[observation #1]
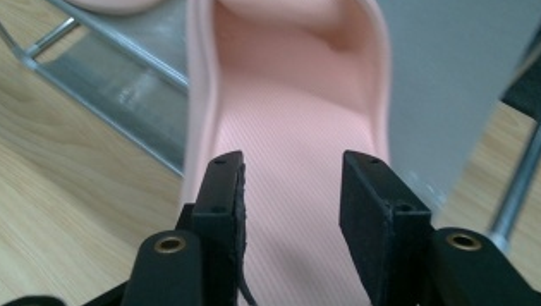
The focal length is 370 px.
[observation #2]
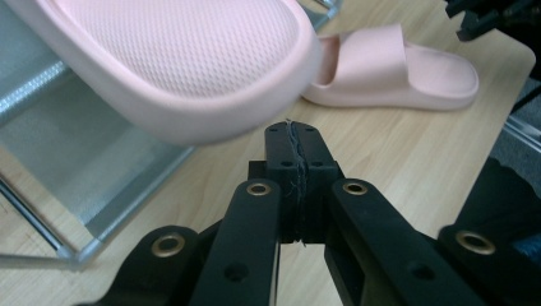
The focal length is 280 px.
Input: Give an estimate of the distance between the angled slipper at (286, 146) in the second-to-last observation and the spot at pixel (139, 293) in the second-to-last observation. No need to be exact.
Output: about 126 mm
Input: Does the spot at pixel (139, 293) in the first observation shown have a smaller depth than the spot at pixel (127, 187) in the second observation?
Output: yep
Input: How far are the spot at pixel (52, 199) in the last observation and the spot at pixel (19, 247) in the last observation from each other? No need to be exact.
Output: about 51 mm
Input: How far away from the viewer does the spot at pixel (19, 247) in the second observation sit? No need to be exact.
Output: about 275 mm
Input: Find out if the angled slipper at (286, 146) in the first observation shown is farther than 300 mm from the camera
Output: nope
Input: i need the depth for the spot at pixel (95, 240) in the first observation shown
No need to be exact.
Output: about 358 mm
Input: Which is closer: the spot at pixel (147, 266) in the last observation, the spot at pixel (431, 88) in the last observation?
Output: the spot at pixel (147, 266) in the last observation
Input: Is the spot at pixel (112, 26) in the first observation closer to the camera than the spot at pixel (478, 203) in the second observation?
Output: yep
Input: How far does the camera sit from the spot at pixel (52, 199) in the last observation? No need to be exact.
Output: about 294 mm
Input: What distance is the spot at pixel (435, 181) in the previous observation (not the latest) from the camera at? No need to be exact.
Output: about 200 mm
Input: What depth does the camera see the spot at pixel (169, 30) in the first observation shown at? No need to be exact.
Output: about 235 mm
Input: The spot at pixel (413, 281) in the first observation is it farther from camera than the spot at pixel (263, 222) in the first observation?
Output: nope
